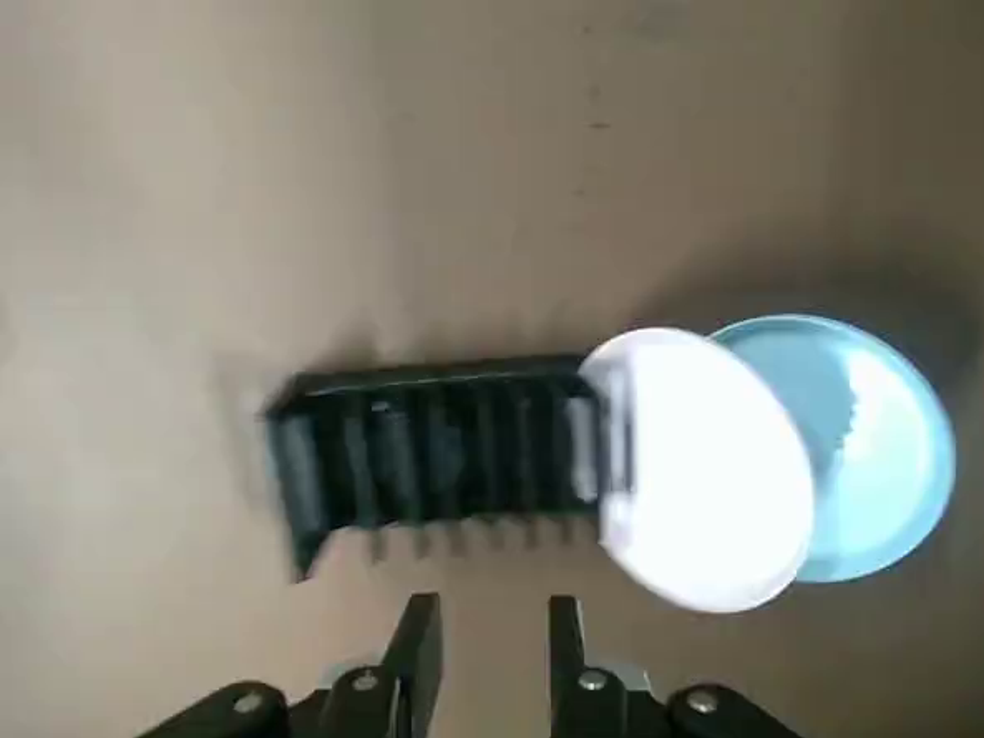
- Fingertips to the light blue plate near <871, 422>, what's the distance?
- Roughly 38.2cm.
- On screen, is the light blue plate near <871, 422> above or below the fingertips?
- Above.
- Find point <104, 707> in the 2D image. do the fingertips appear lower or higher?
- Higher.
